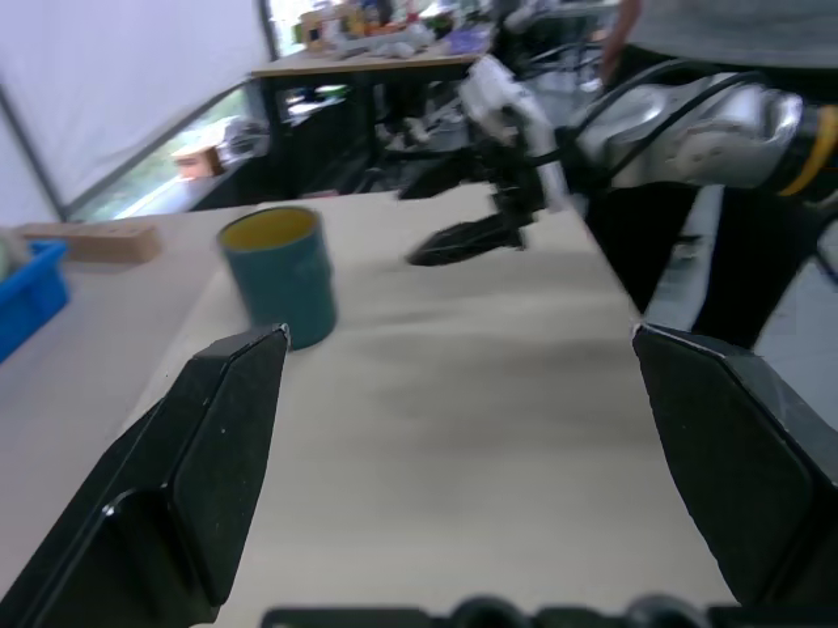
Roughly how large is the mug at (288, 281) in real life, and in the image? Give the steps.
Physical size ≈ 11.3 cm
Edge pixels: (262, 211), (312, 344)
Apparent size = √((312 − 262)² + (344 − 211)²) = 142 px
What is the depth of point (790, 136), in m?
0.310
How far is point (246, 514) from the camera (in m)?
0.079
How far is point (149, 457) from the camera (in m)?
0.062
